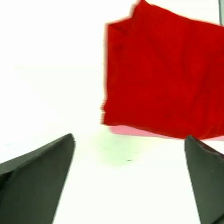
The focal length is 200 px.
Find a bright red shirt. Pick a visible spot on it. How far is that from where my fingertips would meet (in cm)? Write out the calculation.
Where the fingertips would meet: pixel (128, 139), depth ≈ 14.9 cm
Bright red shirt: pixel (172, 83), depth ≈ 35.5 cm
Forward = object depth - fingertip depth = 35.5 - 14.9 = 20.6 cm
Right of the fingertips ≈ 7.0 cm
Down from the fingertips ≈ -7.6 cm
Total distance = √(forward² + right² + down²) = √(20.6² + 7.0² + (-7.6)²) = 23.0 cm
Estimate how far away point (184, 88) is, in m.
0.35
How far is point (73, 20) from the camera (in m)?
0.36
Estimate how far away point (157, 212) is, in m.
0.39
